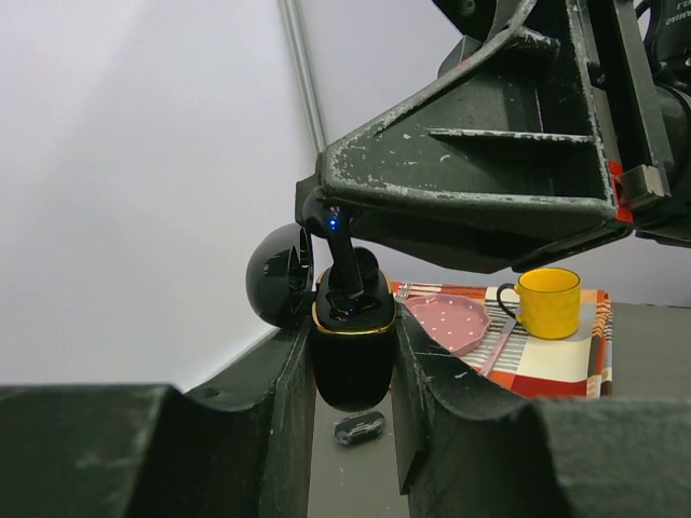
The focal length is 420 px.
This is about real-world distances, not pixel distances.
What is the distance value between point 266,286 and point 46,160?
603 millimetres

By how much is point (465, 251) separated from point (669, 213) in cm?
9.0

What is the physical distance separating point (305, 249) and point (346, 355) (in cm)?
3.2

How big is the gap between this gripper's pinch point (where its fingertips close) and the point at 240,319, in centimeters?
72.9

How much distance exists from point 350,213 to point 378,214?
1.2cm

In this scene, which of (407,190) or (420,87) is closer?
(407,190)

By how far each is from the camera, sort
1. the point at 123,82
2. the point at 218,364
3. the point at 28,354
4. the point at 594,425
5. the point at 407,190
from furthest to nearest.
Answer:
1. the point at 218,364
2. the point at 123,82
3. the point at 28,354
4. the point at 407,190
5. the point at 594,425

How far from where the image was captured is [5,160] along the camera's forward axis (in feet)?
1.707

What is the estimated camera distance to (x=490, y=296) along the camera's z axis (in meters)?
0.794

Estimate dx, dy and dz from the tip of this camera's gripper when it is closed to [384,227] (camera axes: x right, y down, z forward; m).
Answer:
(0.009, -0.029, -0.022)

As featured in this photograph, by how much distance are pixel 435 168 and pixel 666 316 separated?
2.357 feet

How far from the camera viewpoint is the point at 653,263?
2.376 ft

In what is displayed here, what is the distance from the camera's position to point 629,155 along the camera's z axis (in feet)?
0.420

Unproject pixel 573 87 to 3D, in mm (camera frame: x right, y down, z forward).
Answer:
(68, -52, 127)

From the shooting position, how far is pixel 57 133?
564 mm

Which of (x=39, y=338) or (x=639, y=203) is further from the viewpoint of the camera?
(x=39, y=338)

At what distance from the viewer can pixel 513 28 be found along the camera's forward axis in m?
0.129

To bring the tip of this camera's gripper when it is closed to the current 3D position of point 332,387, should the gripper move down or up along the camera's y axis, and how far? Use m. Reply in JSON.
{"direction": "down", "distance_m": 0.018}

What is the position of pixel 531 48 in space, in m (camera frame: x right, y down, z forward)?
(0.057, -0.067, 0.132)

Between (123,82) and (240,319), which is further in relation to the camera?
(240,319)

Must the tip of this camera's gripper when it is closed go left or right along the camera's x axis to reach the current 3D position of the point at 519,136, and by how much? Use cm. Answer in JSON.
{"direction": "right", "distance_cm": 4.7}

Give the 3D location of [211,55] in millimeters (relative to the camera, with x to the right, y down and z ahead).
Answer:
(-252, -368, 754)

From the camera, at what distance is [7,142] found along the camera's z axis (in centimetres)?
52.1

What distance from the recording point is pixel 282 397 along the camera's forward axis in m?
0.073

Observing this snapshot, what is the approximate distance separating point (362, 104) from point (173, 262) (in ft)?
1.663

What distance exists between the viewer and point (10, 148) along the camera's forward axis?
523 mm

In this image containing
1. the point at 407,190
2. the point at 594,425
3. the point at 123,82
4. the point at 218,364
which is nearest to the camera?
the point at 594,425
